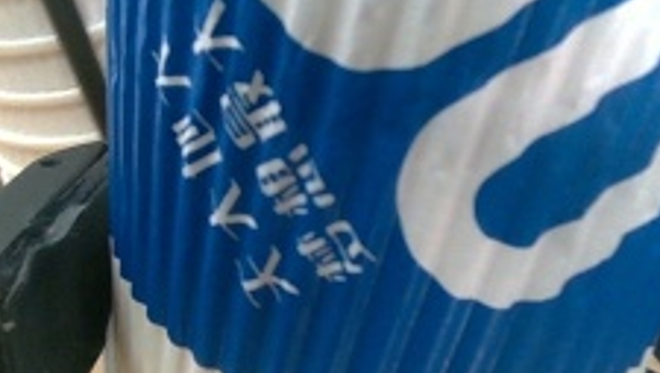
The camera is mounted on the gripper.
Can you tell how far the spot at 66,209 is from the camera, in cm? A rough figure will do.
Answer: Along the camera's viewing axis, the spot at 66,209 is 8 cm out.
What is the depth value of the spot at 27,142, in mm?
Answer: The spot at 27,142 has a depth from the camera of 164 mm.
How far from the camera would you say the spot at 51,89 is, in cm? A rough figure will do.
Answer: From the lens, the spot at 51,89 is about 15 cm away.
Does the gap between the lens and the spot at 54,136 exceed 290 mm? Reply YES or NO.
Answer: NO.
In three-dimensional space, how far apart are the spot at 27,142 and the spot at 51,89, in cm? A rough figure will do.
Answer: A straight line from the spot at 27,142 to the spot at 51,89 would be 2 cm long.
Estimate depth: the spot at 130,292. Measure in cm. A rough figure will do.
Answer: In this image, the depth of the spot at 130,292 is roughly 7 cm.
